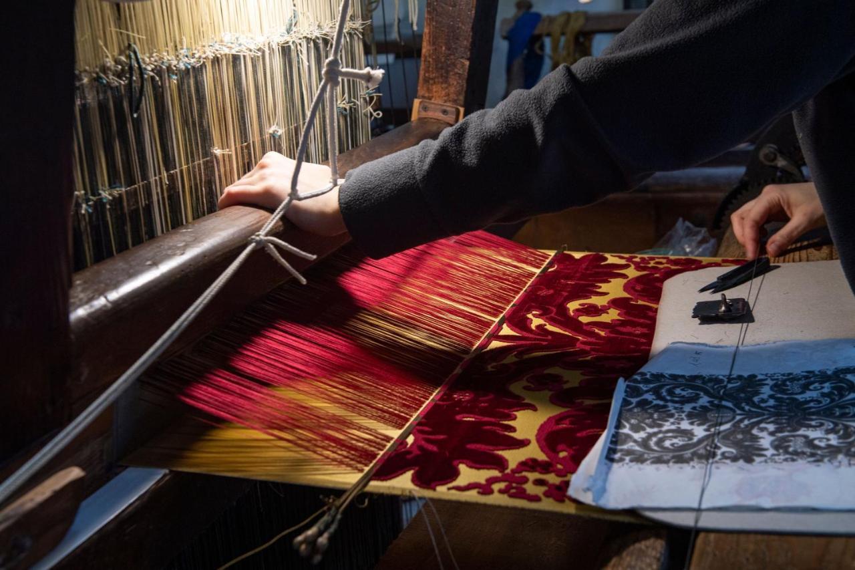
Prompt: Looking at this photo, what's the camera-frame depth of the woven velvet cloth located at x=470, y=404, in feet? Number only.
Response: 4.9

